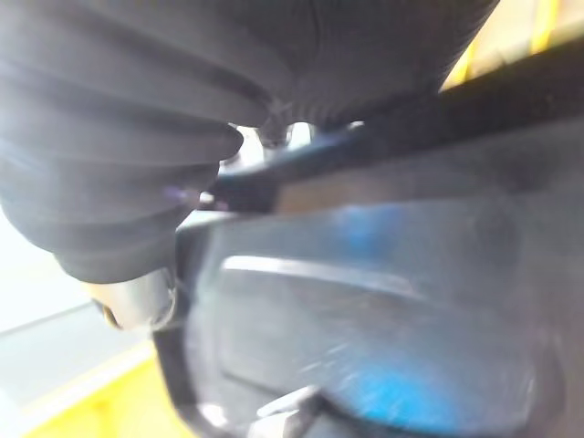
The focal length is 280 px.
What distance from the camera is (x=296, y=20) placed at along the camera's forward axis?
7.7 centimetres

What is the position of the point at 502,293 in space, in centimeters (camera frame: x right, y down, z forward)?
(9.8, 2.8, 12.3)

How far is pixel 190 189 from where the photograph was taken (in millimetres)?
106

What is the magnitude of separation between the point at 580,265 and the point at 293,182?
0.370ft

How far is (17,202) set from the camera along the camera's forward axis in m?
0.08

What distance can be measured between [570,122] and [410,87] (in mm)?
73

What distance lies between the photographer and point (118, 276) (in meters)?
0.12

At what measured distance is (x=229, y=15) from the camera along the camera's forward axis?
0.07 meters

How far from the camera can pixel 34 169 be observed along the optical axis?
7.3cm

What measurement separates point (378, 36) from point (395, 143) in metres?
0.06

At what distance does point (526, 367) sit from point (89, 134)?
0.600ft

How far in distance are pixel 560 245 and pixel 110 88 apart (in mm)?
161

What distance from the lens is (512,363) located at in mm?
122

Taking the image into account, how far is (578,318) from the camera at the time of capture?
10.0 cm

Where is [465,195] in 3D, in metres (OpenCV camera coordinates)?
(0.085, -0.016, 0.129)

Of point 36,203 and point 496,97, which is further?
point 496,97

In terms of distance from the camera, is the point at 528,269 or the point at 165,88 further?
the point at 528,269

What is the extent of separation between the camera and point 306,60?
3.59 inches

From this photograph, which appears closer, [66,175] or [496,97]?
[66,175]

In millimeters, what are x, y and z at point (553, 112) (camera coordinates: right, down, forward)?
(101, -44, 102)

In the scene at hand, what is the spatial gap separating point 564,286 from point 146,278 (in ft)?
0.60
